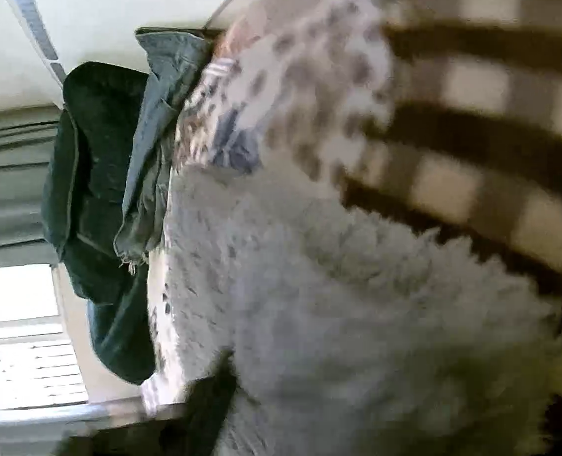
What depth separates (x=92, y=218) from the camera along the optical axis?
72.2 centimetres

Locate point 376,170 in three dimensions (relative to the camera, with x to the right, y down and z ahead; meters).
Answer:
(0.035, -0.022, 0.107)

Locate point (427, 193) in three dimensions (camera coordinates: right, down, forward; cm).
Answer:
(4.6, -1.2, 8.8)

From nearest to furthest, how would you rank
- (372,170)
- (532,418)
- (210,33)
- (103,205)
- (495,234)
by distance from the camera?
(532,418) → (495,234) → (372,170) → (210,33) → (103,205)

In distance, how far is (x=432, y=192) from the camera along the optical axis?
86mm

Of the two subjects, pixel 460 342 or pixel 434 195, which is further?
pixel 434 195

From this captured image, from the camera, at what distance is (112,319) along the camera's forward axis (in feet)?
2.676

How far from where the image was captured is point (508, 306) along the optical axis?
56 millimetres

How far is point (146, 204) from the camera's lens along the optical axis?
526 mm

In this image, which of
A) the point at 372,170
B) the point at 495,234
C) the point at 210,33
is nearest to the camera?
the point at 495,234

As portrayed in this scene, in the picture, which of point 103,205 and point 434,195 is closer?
point 434,195

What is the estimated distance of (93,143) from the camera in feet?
2.276

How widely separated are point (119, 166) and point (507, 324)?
866mm

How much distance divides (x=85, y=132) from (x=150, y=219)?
1.329ft

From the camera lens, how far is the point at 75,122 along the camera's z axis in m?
0.650

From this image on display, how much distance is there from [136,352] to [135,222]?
52.3 cm

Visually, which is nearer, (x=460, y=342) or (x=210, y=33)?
(x=460, y=342)

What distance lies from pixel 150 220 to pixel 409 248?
54.0cm

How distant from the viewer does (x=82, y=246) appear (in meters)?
0.725

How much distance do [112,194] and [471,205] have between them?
0.848 m

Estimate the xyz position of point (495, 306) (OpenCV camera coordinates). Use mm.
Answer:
(51, 17, 58)

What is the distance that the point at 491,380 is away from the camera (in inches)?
2.05

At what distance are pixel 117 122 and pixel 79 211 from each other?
0.860ft
